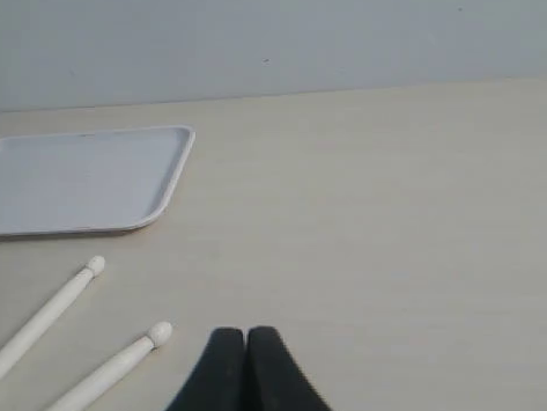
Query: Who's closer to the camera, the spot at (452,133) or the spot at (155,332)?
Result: The spot at (155,332)
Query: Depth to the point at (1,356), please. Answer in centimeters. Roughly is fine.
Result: Approx. 38 centimetres
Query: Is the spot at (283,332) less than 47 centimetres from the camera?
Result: Yes
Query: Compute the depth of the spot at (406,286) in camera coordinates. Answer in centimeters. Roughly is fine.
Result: Approx. 40 centimetres
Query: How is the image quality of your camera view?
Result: The picture is slightly soft, with even, muted lighting.
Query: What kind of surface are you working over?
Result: It is a flat, plain, light beige tabletop.
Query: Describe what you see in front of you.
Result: Two white sticks with rounded tips and a shallow pale grey tray lie on the left side of a light tabletop, with dark gripper fingertips at the bottom of the view.
